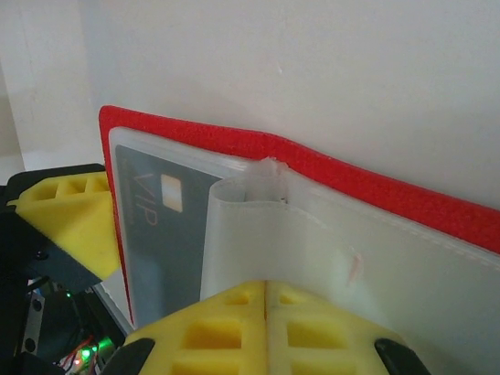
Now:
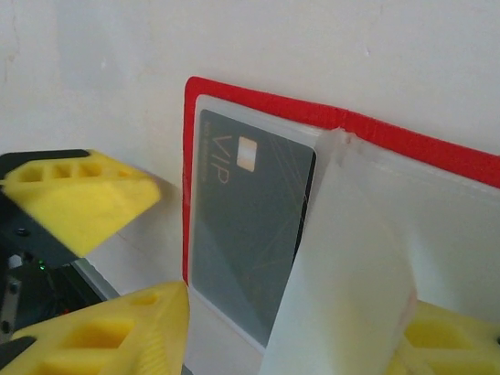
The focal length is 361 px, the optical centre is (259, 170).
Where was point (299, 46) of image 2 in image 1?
[224, 69]
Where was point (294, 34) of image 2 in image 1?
[218, 56]
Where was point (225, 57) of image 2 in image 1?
[170, 85]
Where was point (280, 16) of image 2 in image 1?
[205, 39]
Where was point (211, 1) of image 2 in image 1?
[153, 30]
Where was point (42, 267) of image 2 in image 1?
[70, 294]
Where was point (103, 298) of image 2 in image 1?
[120, 325]
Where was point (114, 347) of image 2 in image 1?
on the gripper
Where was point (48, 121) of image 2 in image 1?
[63, 155]
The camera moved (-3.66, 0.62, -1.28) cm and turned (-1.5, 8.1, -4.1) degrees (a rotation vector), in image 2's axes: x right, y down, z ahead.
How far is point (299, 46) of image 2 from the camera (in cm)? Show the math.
In image 1: (224, 69)
Lens distortion: small
Corrected for the turn = (224, 69) rotated by (1.5, -8.1, 4.1) degrees = (179, 52)
Disparity in x = 179 - 299 = -120 px
Pixels from centre = 179 - 259 = -80 px
Depth = (focal length · move right - pixels from centre · move ahead) / disparity = (361 · (-3.66) - (-80) · (-1.28)) / (-120) = (-1321.26 - 102.4) / (-120) = -1423.66 / (-120) = 11.9 cm
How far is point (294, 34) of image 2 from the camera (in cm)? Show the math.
In image 1: (218, 56)
Lens distortion: small
Corrected for the turn = (218, 56) rotated by (1.5, -8.1, 4.1) degrees = (174, 38)
Disparity in x = 174 - 294 = -120 px
Pixels from centre = 174 - 259 = -85 px
Depth = (focal length · move right - pixels from centre · move ahead) / disparity = (361 · (-3.66) - (-85) · (-1.28)) / (-120) = (-1321.26 - 108.8) / (-120) = -1430.06 / (-120) = 11.9 cm
